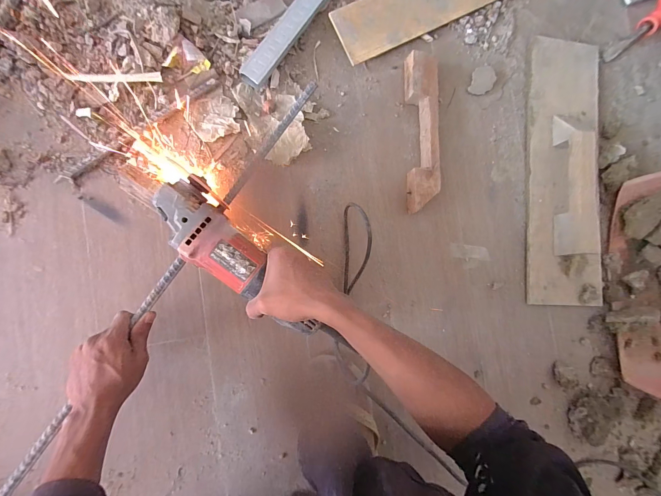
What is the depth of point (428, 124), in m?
0.503
